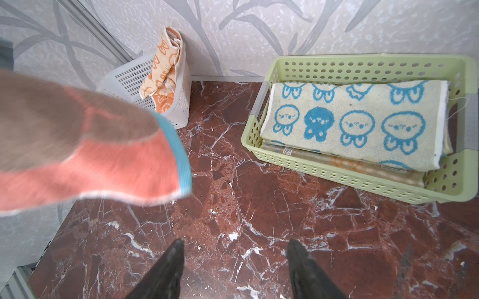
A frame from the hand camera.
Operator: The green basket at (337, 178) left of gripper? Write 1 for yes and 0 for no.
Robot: 0
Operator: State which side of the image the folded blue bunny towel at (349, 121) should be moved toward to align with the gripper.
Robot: Left.
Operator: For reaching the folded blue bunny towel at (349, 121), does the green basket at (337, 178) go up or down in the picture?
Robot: Up.
